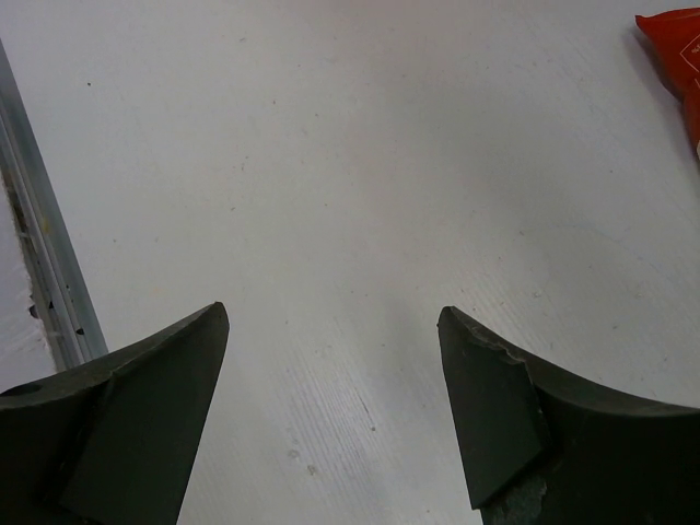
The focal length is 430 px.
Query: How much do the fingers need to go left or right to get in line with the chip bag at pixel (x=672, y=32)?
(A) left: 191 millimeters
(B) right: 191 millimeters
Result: B
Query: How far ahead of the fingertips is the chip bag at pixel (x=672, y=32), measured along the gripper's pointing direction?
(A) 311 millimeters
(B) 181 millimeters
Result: B
